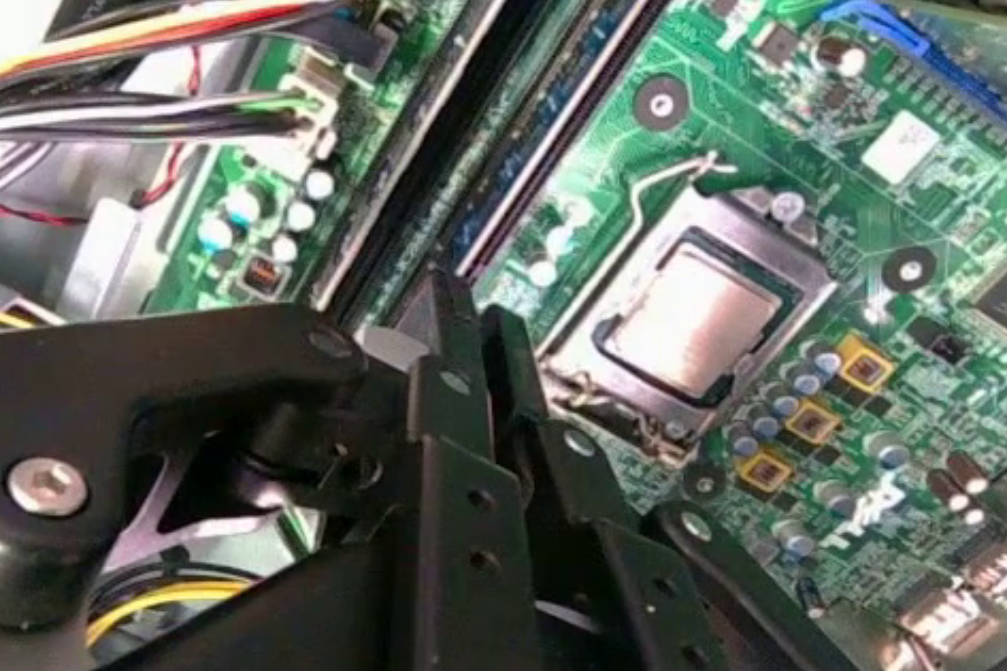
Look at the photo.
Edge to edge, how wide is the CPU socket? about 64 mm
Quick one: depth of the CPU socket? about 200 mm
